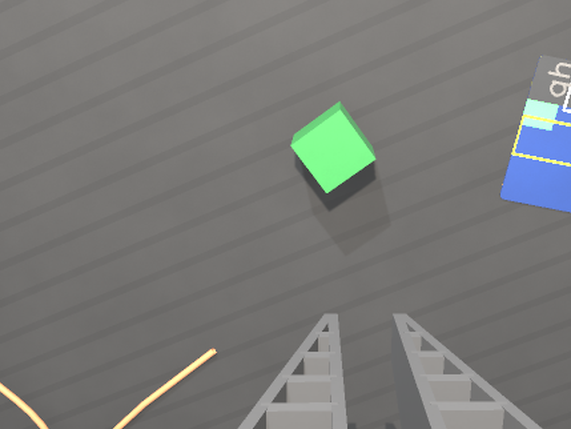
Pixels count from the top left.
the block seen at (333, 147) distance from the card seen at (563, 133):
5.4 inches
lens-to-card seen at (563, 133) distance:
14.5 inches
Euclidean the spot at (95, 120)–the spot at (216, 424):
8.5 inches
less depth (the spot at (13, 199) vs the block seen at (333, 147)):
The block seen at (333, 147)
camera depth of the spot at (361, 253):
15.8 inches
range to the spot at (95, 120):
15.3 inches
